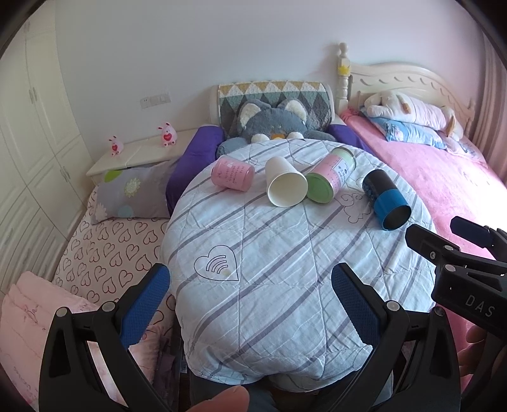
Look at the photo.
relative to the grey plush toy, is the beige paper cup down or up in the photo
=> down
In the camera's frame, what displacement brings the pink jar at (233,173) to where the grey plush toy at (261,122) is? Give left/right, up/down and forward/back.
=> 0.093 meters to the right / 0.380 meters up / 0.575 meters forward
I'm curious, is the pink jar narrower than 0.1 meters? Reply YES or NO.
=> YES
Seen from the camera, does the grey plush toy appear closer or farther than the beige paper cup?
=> farther
